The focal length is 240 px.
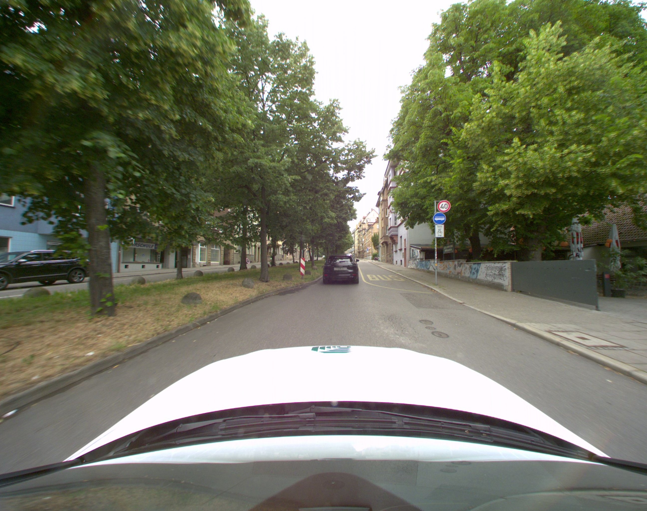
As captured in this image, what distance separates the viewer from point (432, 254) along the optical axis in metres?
23.6

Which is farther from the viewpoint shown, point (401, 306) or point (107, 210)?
point (401, 306)

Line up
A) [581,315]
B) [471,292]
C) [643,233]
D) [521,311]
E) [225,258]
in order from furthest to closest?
[225,258]
[643,233]
[471,292]
[521,311]
[581,315]

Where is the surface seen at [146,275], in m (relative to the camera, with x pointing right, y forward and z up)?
(-14.37, 19.17, -1.65)

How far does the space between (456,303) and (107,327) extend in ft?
29.3

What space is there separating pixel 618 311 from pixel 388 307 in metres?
5.62

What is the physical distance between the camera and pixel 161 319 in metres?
5.07

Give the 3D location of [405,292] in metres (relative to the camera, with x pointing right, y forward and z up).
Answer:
(3.26, 10.22, -1.60)

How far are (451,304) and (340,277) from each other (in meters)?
5.65

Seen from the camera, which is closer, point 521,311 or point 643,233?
point 521,311

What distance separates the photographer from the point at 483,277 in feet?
37.6

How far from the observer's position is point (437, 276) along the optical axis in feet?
54.8

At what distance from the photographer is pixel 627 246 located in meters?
20.9

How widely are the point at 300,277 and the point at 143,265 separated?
1676 cm

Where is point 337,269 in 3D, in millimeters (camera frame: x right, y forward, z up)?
(466, 12355, -761)

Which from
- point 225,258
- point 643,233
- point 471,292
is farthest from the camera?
point 225,258

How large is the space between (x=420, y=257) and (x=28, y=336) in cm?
2320

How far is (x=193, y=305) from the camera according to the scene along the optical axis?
6.25 m

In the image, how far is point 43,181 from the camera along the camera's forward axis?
373 centimetres

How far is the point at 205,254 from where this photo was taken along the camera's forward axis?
103 ft

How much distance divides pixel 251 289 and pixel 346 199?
5999 millimetres

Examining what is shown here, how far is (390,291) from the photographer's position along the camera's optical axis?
1046 cm

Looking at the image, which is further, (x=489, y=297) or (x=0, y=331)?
(x=489, y=297)
